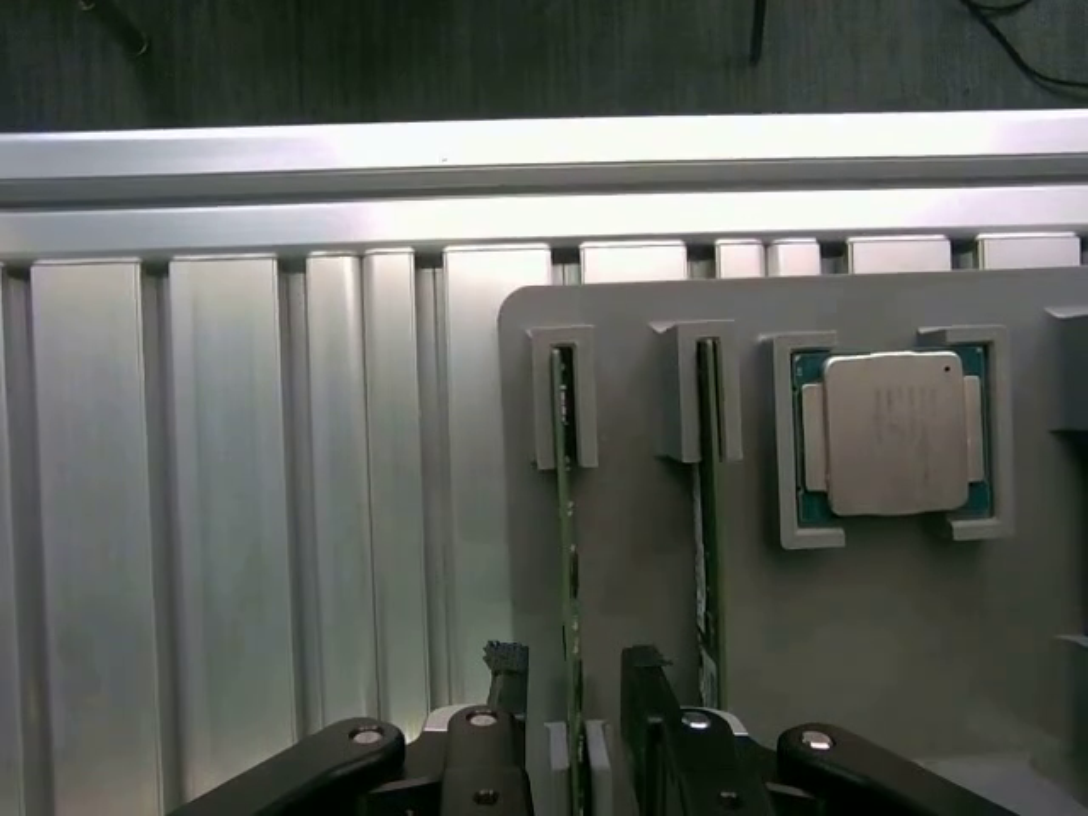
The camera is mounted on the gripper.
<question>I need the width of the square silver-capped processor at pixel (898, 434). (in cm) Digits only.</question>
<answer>3.8</answer>
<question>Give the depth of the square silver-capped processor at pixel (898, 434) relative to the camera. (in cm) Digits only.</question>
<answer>17.6</answer>
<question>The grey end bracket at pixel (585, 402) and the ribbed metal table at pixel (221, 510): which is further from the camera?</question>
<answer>ribbed metal table</answer>
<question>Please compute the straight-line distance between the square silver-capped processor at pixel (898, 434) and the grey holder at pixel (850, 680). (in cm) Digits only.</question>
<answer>7.3</answer>
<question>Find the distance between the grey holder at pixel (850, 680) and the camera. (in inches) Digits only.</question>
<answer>7.5</answer>
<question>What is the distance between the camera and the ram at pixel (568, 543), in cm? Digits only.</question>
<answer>17.1</answer>
